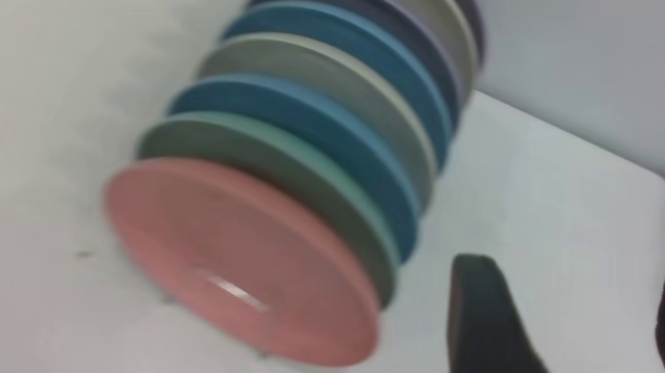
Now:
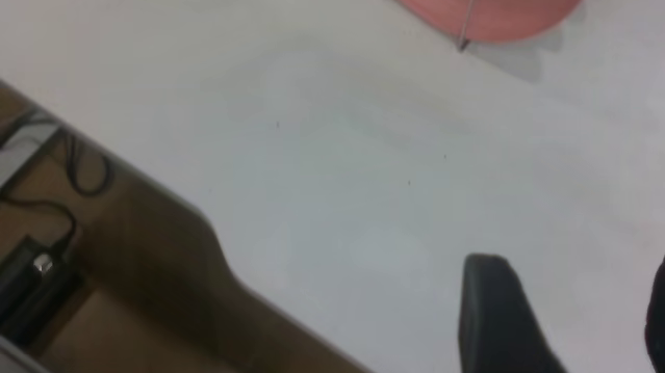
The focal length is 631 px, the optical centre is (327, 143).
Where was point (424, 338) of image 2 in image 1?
out of view
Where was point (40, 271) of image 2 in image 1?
out of view
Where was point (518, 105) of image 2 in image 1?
out of view
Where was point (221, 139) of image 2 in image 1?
out of view
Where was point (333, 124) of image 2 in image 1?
out of view
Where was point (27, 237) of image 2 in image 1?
out of view
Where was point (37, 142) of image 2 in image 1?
out of view
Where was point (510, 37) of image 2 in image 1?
[305, 352]
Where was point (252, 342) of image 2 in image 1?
out of view
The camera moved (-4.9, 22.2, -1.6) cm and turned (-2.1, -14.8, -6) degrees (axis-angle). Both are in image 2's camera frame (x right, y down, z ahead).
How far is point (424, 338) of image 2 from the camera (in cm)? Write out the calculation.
Same point in image 1: out of view, so can't triangulate
Estimated depth ~ 41.0 cm
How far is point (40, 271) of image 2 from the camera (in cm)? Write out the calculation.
Same point in image 1: out of view, so can't triangulate
Estimated depth ~ 125.0 cm
